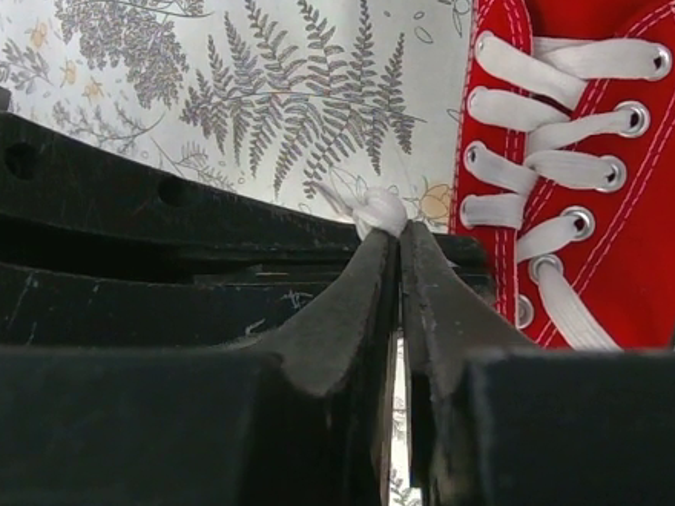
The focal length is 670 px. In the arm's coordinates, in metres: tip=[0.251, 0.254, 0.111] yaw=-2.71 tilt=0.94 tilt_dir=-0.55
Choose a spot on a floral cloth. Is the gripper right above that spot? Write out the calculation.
Floral cloth: at (250, 66)
Where the gripper would land: (502, 200)
Gap right in the image: about -0.171 m
Gap up in the image: about 0.037 m
Image right, in the arm's axes = (cos(yaw), sin(yaw)) = (cos(-2.71), sin(-2.71)) = (-0.908, -0.418)
Image up, in the arm's axes = (-sin(yaw), cos(yaw)) = (0.418, -0.908)
Move = gap right * image right + gap up * image up = -0.171 * (-0.908, -0.418) + 0.037 * (0.418, -0.908) = (0.171, 0.038) m
New position = tip + move = (0.251, 0.254) + (0.171, 0.038) = (0.422, 0.292) m
Distance to move = sqrt(0.171^2 + 0.038^2) = 0.175 m
Lined up (within 0.02 m)? 0.175 >= 0.02, so no
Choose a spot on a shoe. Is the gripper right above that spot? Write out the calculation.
Shoe: at (625, 69)
Where the gripper would land: (502, 200)
Gap right in the image: about 0.029 m
Gap up in the image: about 0.036 m
Image right, in the arm's axes = (cos(yaw), sin(yaw)) = (cos(-2.71), sin(-2.71)) = (-0.908, -0.418)
Image up, in the arm's axes = (-sin(yaw), cos(yaw)) = (0.418, -0.908)
Move = gap right * image right + gap up * image up = 0.029 * (-0.908, -0.418) + 0.036 * (0.418, -0.908) = (-0.011, -0.045) m
New position = tip + move = (0.251, 0.254) + (-0.011, -0.045) = (0.240, 0.209) m
Distance to move = sqrt((-0.011)^2 + (-0.045)^2) = 0.046 m
Lined up (within 0.02 m)? 0.046 >= 0.02, so no
